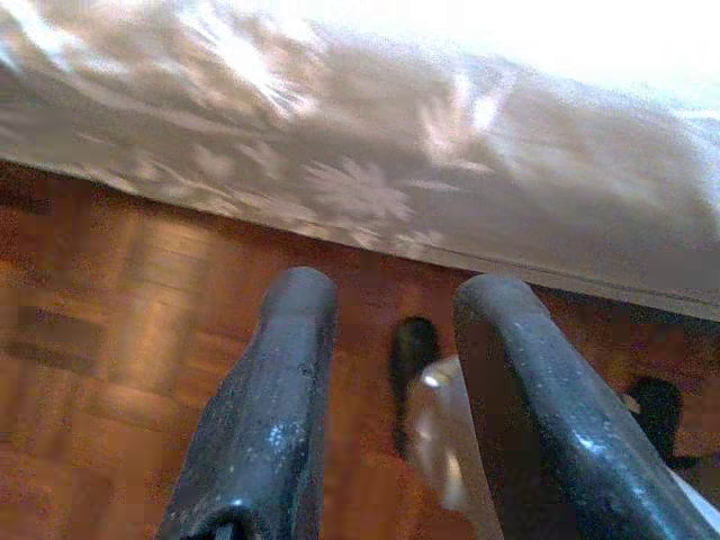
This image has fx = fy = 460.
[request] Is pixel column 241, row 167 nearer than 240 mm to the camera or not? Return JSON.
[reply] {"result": false}
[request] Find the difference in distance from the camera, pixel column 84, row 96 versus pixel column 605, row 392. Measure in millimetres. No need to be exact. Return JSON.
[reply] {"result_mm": 220}
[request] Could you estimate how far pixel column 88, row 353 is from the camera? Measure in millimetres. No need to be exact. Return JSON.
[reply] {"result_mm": 653}
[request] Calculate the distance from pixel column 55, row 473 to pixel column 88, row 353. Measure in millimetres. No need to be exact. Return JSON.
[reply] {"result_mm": 174}
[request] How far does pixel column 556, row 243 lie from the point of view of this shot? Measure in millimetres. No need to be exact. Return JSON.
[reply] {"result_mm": 329}
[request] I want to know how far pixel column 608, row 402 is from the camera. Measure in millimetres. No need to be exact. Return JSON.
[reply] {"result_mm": 61}
